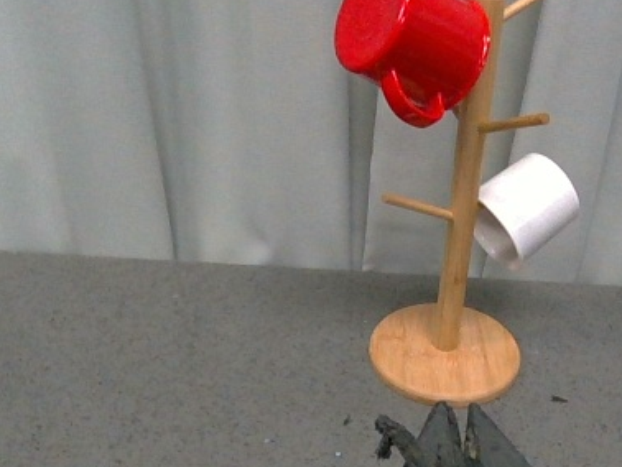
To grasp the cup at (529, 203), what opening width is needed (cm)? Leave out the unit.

6.3

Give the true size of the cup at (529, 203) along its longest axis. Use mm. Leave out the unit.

91

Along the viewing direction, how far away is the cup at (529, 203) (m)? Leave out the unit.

0.488

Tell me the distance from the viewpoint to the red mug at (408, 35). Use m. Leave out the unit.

0.362

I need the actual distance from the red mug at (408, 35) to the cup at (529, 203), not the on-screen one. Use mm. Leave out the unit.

173

